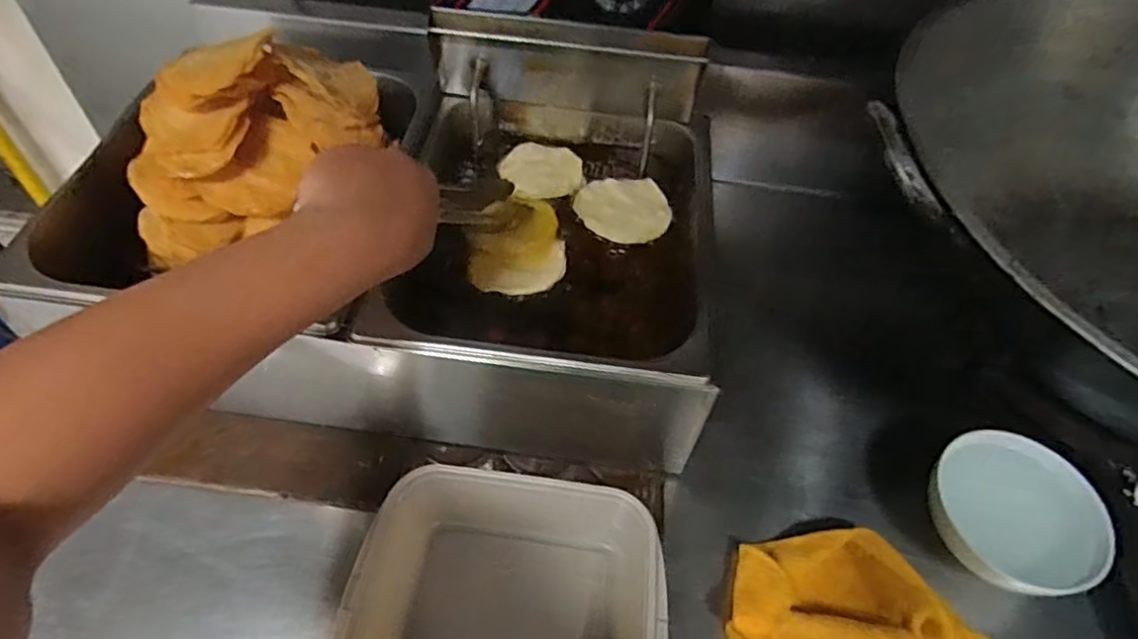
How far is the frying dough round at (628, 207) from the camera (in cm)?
60.7
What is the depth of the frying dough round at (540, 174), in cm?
63.7
